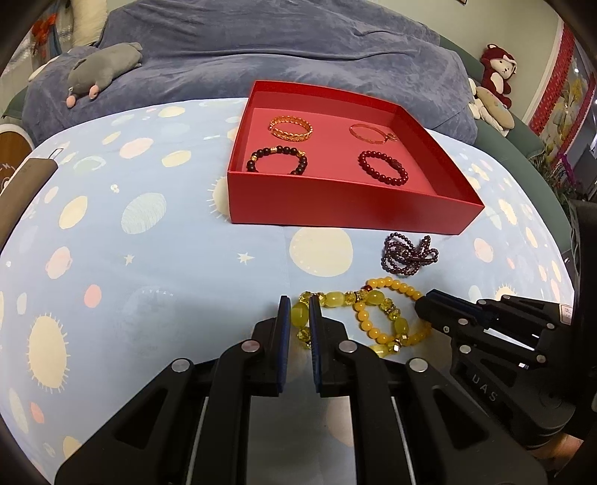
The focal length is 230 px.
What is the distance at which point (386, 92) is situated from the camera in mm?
727

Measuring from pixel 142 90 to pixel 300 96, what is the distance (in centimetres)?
67.7

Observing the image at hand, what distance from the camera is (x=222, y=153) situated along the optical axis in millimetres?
229

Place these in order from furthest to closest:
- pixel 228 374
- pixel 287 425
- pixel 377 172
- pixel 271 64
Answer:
pixel 271 64, pixel 377 172, pixel 287 425, pixel 228 374

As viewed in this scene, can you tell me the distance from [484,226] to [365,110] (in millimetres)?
256

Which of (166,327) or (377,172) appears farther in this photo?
(377,172)

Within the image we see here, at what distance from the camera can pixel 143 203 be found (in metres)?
0.17

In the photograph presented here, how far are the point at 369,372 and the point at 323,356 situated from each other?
0.061 feet

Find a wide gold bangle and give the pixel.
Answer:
(291, 127)

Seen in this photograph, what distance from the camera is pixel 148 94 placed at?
0.54 meters

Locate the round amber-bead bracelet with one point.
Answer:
[395, 285]

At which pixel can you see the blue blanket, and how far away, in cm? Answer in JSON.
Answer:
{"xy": [298, 44], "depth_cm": 80.0}

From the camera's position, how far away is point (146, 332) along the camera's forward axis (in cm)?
11.6

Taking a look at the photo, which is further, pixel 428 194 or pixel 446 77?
pixel 446 77

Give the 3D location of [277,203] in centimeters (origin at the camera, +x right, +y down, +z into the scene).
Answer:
(-1.5, -2.7, 16.0)

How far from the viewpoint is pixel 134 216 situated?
0.16m

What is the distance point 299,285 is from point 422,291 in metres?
0.10

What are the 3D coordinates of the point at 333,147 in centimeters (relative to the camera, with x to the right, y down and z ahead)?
(4.3, -11.7, 26.7)

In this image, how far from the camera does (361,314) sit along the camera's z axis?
146mm

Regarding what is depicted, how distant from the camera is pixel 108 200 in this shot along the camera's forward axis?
0.17 metres

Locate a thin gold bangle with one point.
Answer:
(369, 133)

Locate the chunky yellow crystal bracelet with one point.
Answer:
(337, 298)

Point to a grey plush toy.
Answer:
[100,69]
